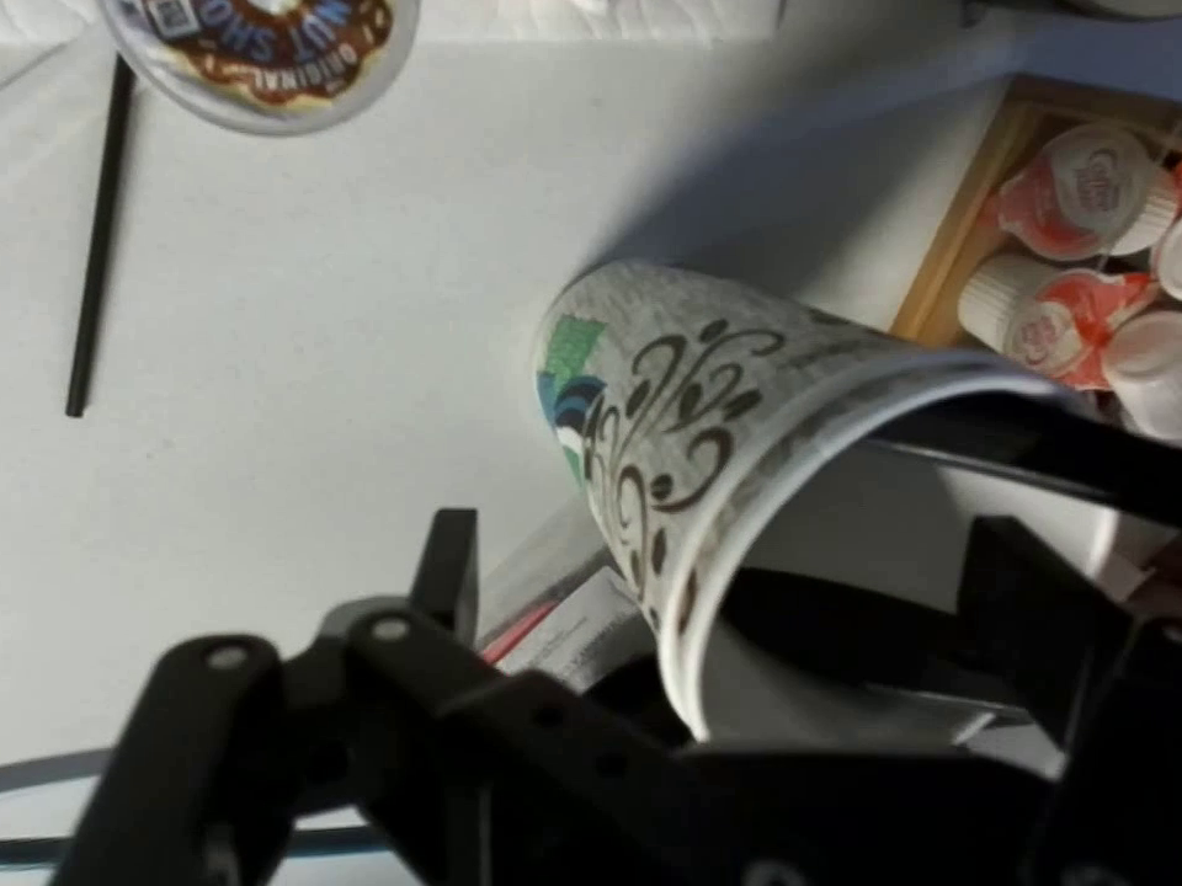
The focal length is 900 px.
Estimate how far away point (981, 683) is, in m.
0.18
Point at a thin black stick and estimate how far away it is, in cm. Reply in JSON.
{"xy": [99, 235], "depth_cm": 19.8}
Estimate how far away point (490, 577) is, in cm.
28.2
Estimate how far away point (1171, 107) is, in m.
0.22
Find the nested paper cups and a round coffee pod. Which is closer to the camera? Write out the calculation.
Nested paper cups: at (653, 406), depth: about 17.5 cm
Round coffee pod: at (266, 51), depth: about 15.0 cm
Compare the depths: 15.0 < 17.5
Closer: round coffee pod
